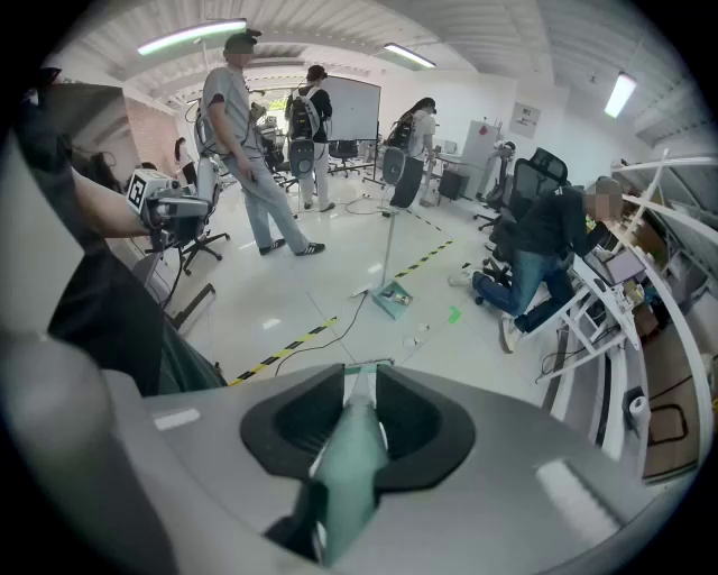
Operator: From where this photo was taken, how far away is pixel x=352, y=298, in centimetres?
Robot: Roughly 124.5 cm.
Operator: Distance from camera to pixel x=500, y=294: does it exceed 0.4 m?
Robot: yes
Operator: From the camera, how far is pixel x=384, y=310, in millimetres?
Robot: About 1183 mm.
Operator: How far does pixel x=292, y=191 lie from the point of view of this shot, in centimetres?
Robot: 269.4 cm.
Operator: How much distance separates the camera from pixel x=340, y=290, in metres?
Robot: Roughly 1.288 m.
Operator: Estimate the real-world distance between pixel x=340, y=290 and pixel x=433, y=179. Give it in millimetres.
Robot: Estimated: 3752 mm.
